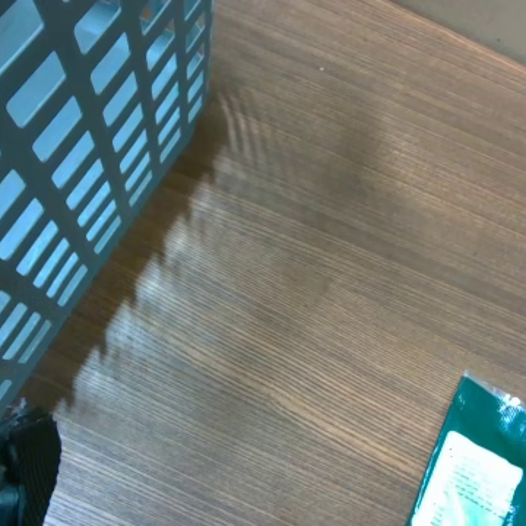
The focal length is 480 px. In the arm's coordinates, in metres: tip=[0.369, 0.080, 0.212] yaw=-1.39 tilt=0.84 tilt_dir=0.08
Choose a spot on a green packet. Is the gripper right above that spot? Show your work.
Green packet: pixel (485, 481)
Where the gripper would land: (265, 444)
Offset right in the image: about 0.142 m
Offset up in the image: about -0.021 m
Image right, in the arm's axes = (cos(yaw), sin(yaw)) = (cos(-1.39), sin(-1.39)) = (0.180, -0.984)
Image up, in the arm's axes = (-sin(yaw), cos(yaw)) = (0.984, 0.180)
Move = offset right * image right + offset up * image up = 0.142 * (0.180, -0.984) + (-0.021) * (0.984, 0.180) = (0.005, -0.144) m
New position = tip + move = (0.369, 0.080) + (0.005, -0.144) = (0.374, -0.064) m
Distance to move = sqrt(0.005^2 + (-0.144)^2) = 0.144 m
Lined up (within 0.02 m)? 0.144 >= 0.02, so no
